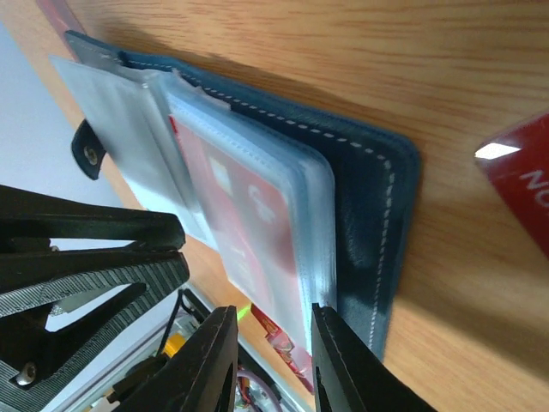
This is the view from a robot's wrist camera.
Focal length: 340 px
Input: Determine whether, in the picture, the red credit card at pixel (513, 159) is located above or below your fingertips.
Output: above
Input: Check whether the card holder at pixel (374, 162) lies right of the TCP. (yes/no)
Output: yes
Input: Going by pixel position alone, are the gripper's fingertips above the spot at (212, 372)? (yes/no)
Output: yes
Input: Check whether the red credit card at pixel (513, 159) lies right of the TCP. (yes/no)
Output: yes
